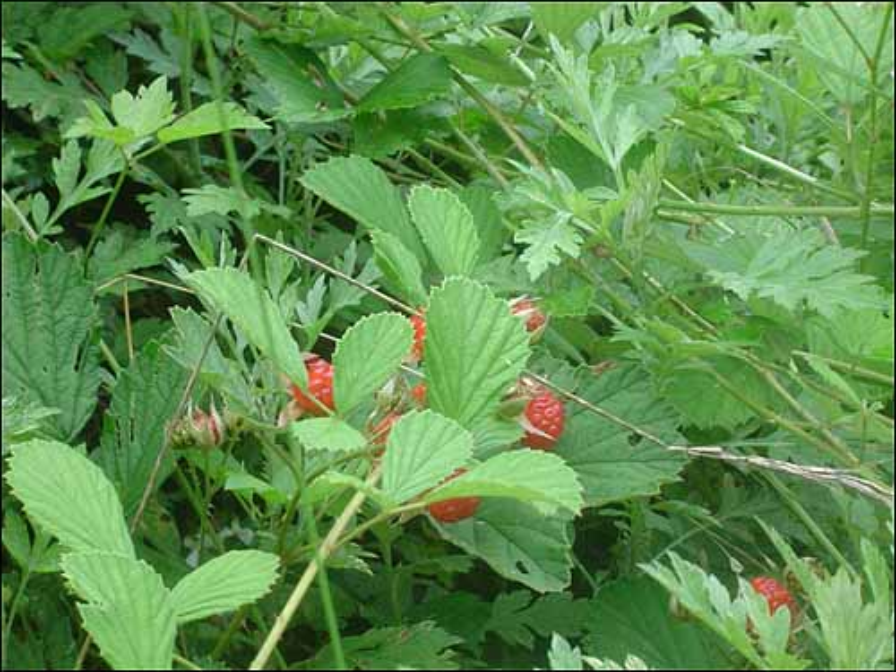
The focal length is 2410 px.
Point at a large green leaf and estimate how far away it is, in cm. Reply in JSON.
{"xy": [140, 422], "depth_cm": 63.3}
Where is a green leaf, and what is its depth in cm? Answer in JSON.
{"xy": [789, 271], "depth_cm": 64.9}
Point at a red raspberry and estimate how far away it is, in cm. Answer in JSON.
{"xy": [316, 386], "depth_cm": 60.1}
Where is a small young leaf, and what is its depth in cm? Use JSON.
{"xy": [253, 316], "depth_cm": 57.3}
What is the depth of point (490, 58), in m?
0.775
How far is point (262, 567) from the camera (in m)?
0.531
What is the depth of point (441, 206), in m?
0.628
